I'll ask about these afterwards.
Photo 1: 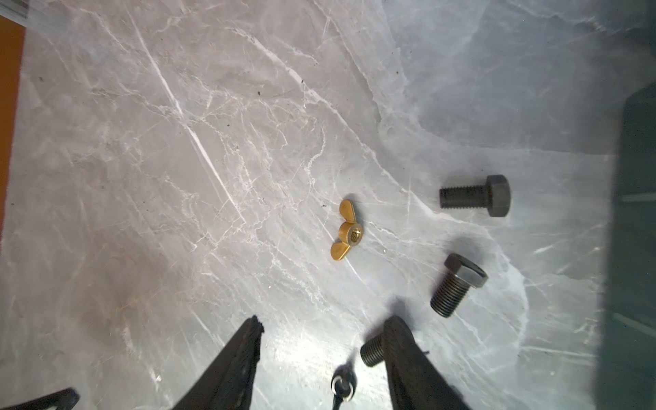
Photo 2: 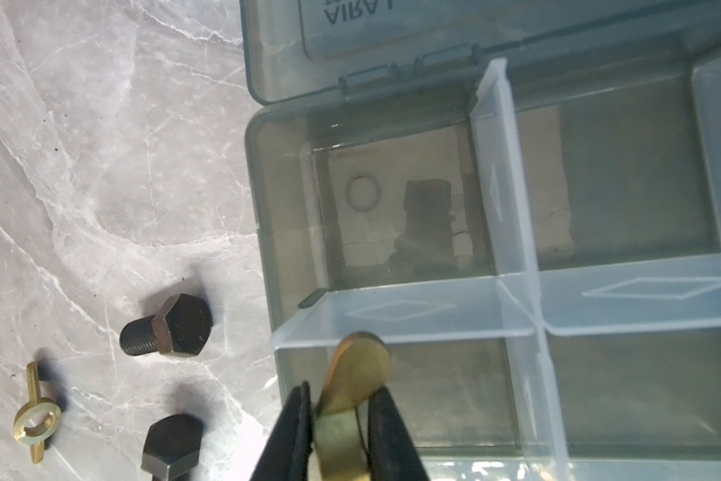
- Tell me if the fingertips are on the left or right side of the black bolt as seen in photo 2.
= right
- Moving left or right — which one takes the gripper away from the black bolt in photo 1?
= left
